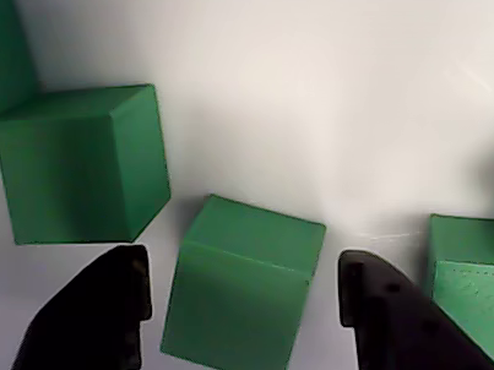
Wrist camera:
Question: I'm curious how wide the matte green cube located at (248, 259) is.
a: 2.1 centimetres
b: 1.0 centimetres
c: 4.4 centimetres
Answer: a

Question: If I'm looking through this camera, how far away is the matte green cube located at (248, 259)?
a: 4.9 centimetres
b: 10.2 centimetres
Answer: b

